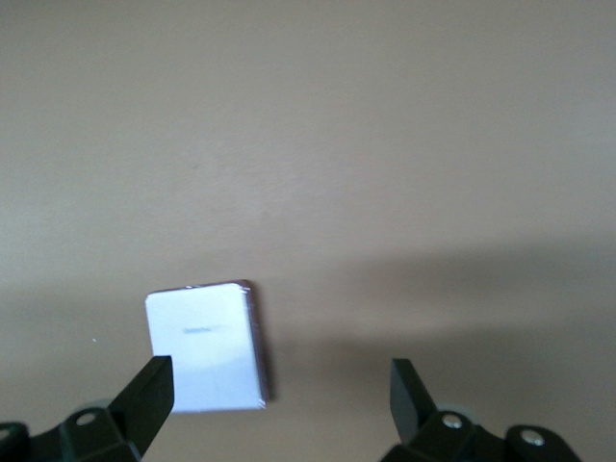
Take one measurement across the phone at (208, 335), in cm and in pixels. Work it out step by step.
True size: about 8.4 cm
Endpoints: (201, 286), (219, 410)
Apparent size = sqrt((219 - 201)^2 + (410 - 286)^2) = 125 px
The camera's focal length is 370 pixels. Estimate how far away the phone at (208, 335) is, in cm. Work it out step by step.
Depth = focal length * true size / apparent size = 370 * 8.4 / 125 = 24.9 cm
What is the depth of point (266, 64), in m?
0.26
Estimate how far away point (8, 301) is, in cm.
29.3
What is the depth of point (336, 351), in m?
0.25
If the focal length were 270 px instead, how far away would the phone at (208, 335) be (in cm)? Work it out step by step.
Depth = focal length * true size / apparent size = 270 * 8.4 / 125 = 18.1 cm
